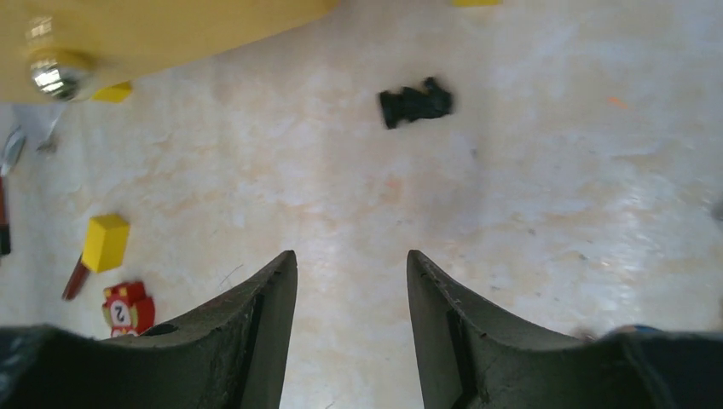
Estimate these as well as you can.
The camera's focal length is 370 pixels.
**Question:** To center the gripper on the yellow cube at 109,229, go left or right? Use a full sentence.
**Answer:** To bring the tool in line with the yellow cube at 109,229, nudge it left.

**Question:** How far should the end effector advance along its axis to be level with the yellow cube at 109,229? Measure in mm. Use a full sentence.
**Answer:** The axial distance from the jaws to the yellow cube at 109,229 is 124 millimetres.

